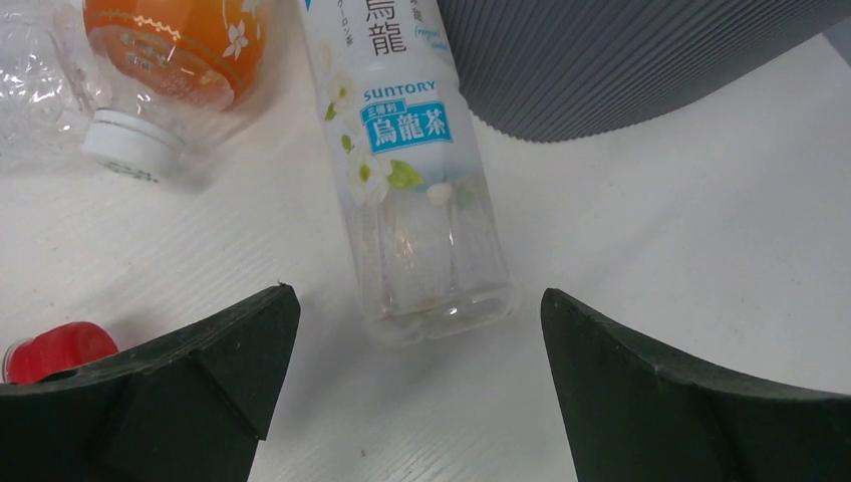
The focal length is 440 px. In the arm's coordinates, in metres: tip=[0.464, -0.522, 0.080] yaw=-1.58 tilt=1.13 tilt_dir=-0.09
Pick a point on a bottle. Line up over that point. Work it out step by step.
Bottle: at (394, 112)
Going straight down, the gripper lands at: (416, 295)
Error right in the image: about -0.011 m
Error up in the image: about 0.066 m
Image right, in the arm's axes = (cos(yaw), sin(yaw)) = (cos(-1.58), sin(-1.58)) = (-0.009, -1.000)
Image up, in the arm's axes = (-sin(yaw), cos(yaw)) = (1.000, -0.009)
Move = error right * image right + error up * image up = -0.011 * (-0.009, -1.000) + 0.066 * (1.000, -0.009) = (0.066, 0.010) m
Target = tip + move = (0.464, -0.522) + (0.066, 0.010) = (0.530, -0.512) m
Distance to move = sqrt(0.066^2 + 0.010^2) = 0.067 m
Lined up already (within 0.02 m)? 0.067 >= 0.02, so no
